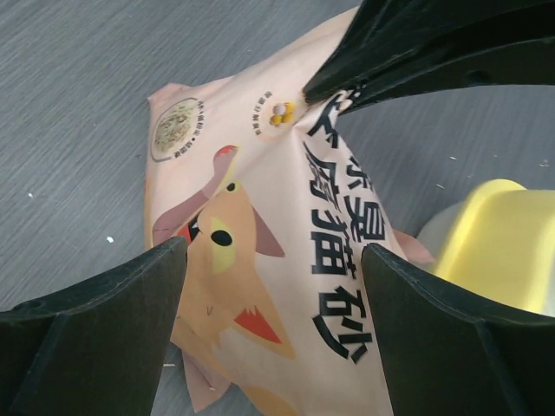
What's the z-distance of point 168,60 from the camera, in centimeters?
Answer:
29.8 cm, roughly.
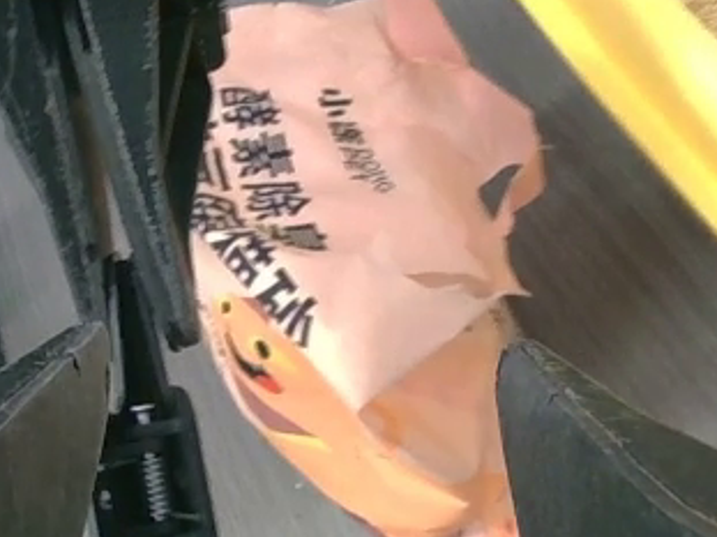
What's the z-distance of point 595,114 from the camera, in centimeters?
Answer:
45.9 cm, roughly.
